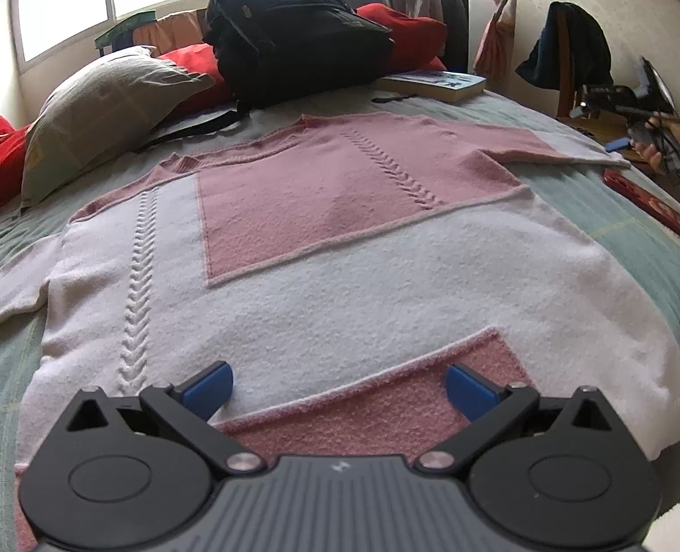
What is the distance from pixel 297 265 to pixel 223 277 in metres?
0.049

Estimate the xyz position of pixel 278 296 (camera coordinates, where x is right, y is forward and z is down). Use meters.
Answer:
(-0.036, 0.189, 0.012)

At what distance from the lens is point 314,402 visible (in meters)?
0.141

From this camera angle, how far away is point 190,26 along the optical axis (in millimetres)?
1206

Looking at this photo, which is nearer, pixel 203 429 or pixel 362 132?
pixel 203 429

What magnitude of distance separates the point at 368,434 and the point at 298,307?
3.18 inches

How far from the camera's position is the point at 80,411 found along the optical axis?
0.212 ft

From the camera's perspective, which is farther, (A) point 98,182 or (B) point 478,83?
(B) point 478,83

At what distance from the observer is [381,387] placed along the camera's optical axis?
0.480 feet

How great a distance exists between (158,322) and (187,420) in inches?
5.14

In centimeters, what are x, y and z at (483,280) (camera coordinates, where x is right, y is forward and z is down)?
(9.1, 19.3, 0.2)

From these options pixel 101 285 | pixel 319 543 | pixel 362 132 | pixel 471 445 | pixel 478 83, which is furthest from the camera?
pixel 478 83

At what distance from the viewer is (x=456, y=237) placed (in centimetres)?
22.2

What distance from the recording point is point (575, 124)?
0.866 meters

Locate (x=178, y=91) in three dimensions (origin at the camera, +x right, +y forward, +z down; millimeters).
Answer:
(-306, 501, -355)

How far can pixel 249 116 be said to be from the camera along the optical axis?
1.729 ft

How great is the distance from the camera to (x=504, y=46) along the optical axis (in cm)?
145.9

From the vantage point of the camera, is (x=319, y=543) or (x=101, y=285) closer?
(x=319, y=543)

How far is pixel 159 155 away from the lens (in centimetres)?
43.8

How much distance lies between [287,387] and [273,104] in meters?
0.585

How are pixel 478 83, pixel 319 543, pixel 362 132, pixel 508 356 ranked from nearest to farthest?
pixel 319 543 < pixel 508 356 < pixel 362 132 < pixel 478 83

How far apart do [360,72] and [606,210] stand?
1.797ft

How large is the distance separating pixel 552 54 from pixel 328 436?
1.374m
